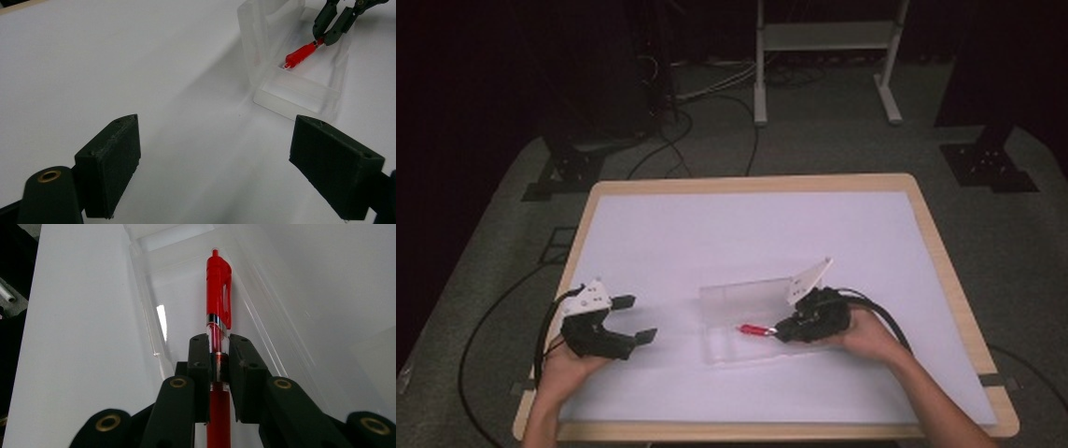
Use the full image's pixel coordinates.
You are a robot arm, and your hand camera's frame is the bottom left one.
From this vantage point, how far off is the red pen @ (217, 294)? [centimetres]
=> 10.1cm.
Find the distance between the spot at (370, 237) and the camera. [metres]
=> It's roughly 0.143m from the lens.
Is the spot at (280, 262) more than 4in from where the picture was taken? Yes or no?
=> Yes
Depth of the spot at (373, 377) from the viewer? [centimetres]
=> 11.1cm, roughly.
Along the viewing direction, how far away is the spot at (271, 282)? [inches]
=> It's roughly 5.5in from the lens.
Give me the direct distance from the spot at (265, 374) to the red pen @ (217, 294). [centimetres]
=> My estimate is 4.8cm.
